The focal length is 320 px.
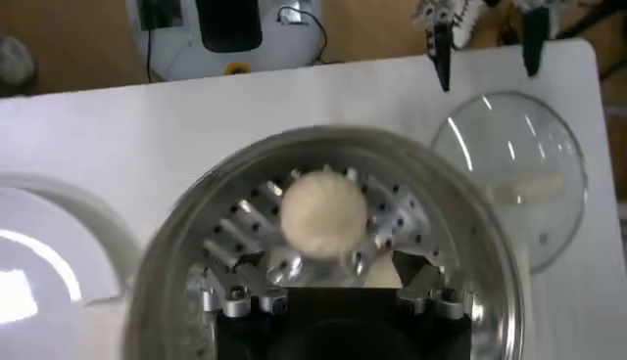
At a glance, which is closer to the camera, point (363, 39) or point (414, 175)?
point (414, 175)

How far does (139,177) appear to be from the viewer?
0.408 metres

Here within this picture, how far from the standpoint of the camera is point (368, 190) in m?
0.314

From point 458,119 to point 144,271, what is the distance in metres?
0.462

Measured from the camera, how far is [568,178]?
1.697 feet

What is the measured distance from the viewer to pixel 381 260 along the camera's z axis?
304 millimetres

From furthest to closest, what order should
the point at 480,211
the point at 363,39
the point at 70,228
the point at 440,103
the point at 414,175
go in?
the point at 363,39 > the point at 440,103 > the point at 70,228 > the point at 414,175 > the point at 480,211

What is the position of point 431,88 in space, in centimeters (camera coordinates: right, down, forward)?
(17.5, -14.2, 48.9)

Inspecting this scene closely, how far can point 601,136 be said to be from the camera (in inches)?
20.96

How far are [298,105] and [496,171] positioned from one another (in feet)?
1.066

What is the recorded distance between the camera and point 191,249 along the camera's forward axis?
27.8 centimetres

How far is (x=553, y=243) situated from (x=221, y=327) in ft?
1.864

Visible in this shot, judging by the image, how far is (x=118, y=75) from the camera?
1016mm

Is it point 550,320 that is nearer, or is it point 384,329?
point 384,329

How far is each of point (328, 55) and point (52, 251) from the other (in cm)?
98.6

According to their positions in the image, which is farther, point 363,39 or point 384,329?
point 363,39

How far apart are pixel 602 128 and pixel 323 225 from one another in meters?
0.561

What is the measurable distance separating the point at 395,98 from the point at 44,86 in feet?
3.598

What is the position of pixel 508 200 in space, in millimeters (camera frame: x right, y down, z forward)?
(300, 29, 499)

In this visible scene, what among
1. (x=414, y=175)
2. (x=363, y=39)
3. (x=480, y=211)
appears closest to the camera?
(x=480, y=211)

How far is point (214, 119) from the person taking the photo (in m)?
0.427

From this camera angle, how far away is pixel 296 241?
26.9cm

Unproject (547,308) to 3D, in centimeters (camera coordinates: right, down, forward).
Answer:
(36.9, 20.5, 51.0)
